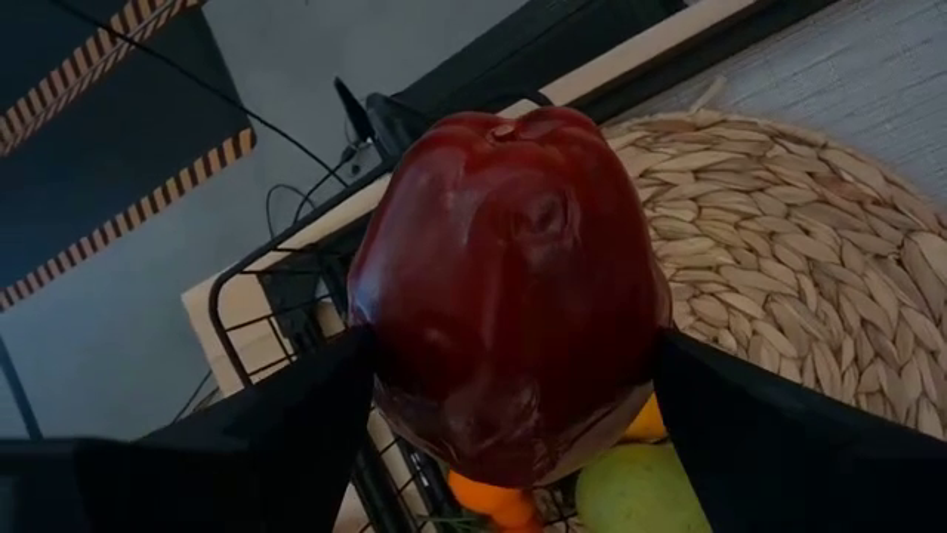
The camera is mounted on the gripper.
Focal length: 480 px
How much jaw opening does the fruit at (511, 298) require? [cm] 6.0 cm
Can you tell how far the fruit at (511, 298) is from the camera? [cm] 8.8 cm
